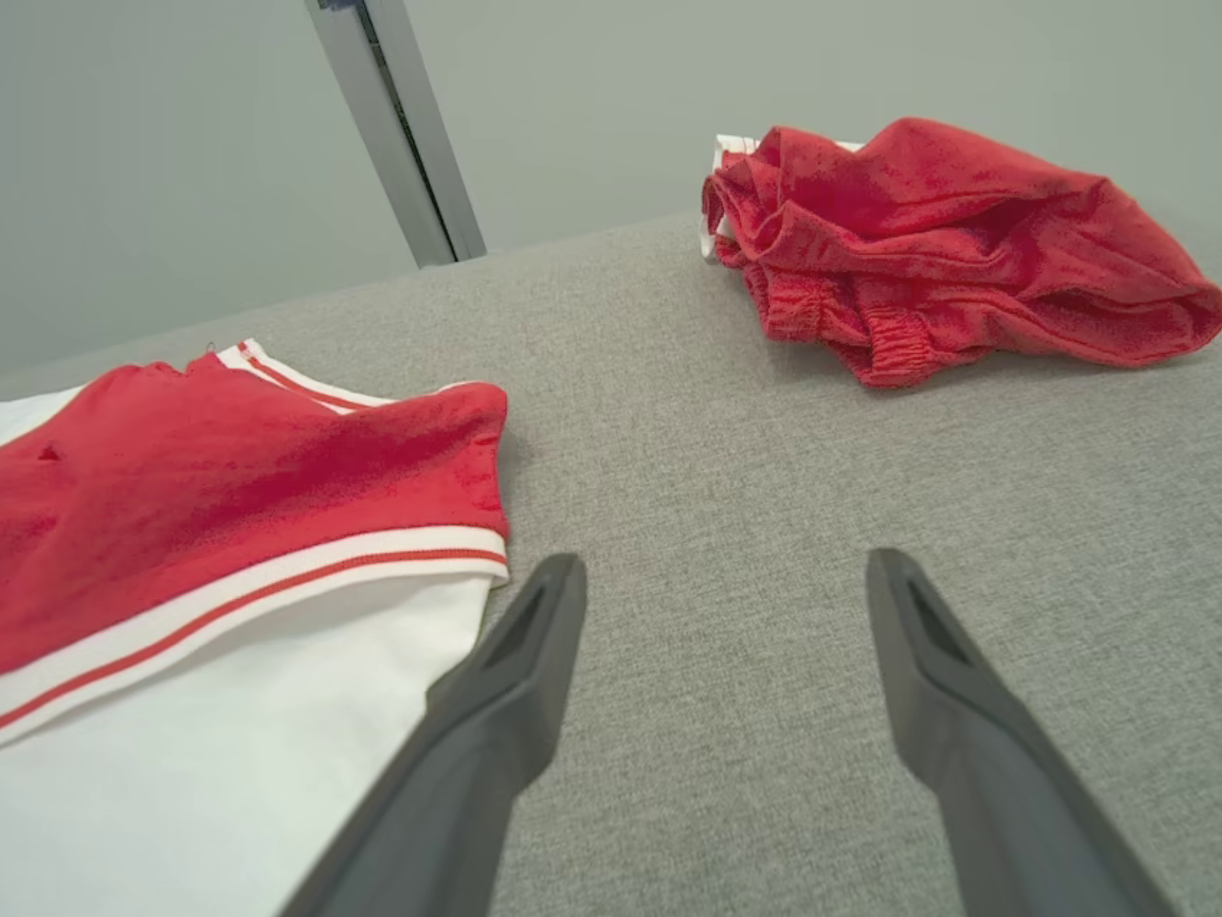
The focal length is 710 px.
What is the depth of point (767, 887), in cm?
14.8
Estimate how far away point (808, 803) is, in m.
0.158
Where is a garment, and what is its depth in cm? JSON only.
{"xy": [927, 249], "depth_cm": 22.8}
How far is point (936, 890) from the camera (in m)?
0.145
